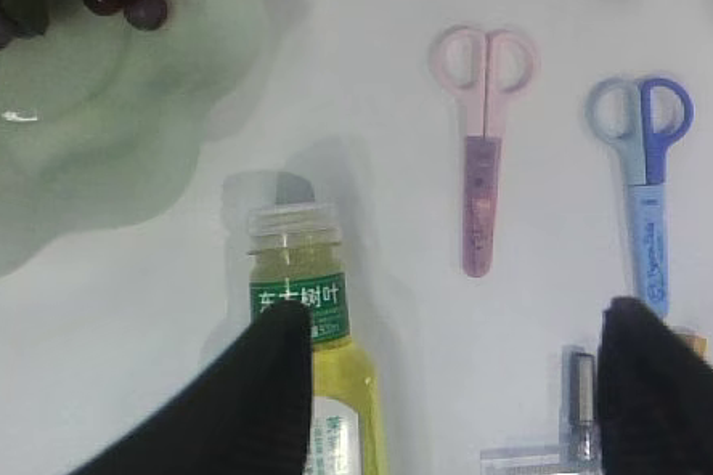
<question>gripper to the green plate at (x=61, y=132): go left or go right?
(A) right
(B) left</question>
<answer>(B)</answer>
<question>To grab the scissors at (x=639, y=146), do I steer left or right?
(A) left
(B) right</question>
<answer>(B)</answer>
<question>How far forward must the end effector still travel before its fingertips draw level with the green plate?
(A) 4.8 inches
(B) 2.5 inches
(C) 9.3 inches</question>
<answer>(C)</answer>
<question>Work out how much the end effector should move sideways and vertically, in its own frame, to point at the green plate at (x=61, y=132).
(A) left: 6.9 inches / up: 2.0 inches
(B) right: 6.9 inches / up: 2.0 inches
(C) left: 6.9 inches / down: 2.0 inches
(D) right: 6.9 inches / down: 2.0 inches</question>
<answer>(C)</answer>
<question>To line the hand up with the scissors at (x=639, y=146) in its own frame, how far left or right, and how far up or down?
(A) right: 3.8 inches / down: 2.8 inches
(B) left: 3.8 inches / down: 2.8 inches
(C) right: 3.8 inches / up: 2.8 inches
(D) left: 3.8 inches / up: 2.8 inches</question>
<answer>(A)</answer>
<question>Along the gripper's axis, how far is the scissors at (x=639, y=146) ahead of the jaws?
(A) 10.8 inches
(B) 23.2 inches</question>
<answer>(A)</answer>
